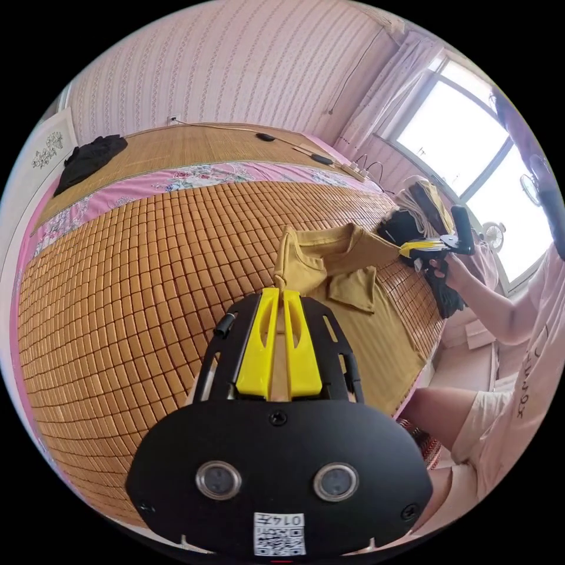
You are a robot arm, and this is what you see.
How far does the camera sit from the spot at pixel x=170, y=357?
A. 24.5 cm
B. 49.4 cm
A
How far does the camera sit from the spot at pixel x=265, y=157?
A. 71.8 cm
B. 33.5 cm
A
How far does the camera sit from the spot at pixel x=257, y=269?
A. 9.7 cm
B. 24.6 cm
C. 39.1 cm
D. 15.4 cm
C
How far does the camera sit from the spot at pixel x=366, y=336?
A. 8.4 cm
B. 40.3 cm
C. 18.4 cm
B
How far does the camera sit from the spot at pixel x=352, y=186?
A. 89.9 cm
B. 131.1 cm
A
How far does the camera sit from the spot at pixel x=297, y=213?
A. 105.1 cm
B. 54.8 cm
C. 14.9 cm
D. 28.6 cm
B
